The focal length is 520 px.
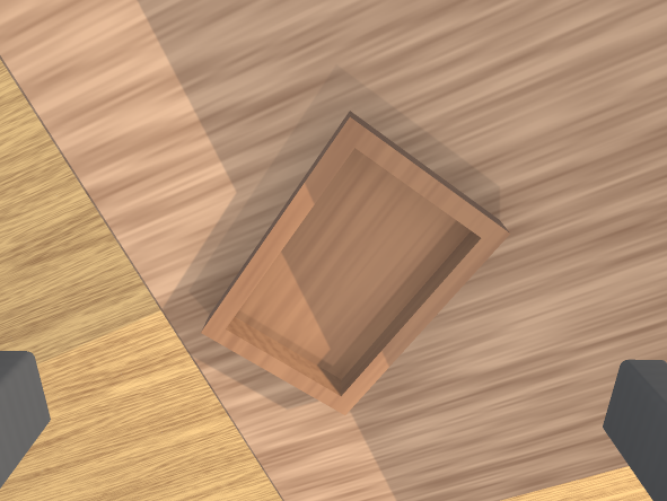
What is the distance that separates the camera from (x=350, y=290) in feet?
0.67

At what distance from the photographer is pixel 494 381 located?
0.727 ft

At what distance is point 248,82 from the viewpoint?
177 mm

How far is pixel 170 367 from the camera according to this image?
109.9 centimetres

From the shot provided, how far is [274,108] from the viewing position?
0.18 m

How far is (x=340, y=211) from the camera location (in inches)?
7.51

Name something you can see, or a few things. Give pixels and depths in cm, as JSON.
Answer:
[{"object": "tray", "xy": [352, 267], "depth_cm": 19.9}]

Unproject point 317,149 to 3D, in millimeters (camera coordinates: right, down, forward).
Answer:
(-6, -35, 185)

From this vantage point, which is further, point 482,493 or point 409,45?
point 482,493

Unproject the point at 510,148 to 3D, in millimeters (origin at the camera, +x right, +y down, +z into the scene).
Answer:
(62, -35, 183)

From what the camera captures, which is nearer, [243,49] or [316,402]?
[243,49]

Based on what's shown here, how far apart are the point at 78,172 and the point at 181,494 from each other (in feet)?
4.11

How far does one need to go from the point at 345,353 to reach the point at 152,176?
0.10 m

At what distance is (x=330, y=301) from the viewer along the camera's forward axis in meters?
0.20

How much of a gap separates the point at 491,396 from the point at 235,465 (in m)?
1.11

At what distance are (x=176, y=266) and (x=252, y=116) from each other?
0.217 feet

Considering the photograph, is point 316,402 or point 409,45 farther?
point 316,402

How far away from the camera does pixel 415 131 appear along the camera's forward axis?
182 millimetres
